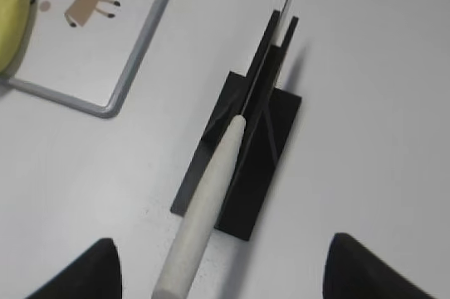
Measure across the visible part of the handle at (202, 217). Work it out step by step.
Physical size ≈ 1.7 cm
Opposite edges: (187, 211), (215, 222)
Apparent size = √((215 − 187)² + (222 − 211)²) = 30 px
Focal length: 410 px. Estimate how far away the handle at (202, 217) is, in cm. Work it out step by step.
Depth = focal length × physical size / apparent size = 410 × 1.7 / 30 = 23.2 cm
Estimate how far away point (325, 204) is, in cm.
38.7
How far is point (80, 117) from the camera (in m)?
0.399
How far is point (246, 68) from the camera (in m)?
0.417
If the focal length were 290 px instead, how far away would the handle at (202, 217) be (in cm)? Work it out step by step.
Depth = focal length × physical size / apparent size = 290 × 1.7 / 30 = 16.4 cm
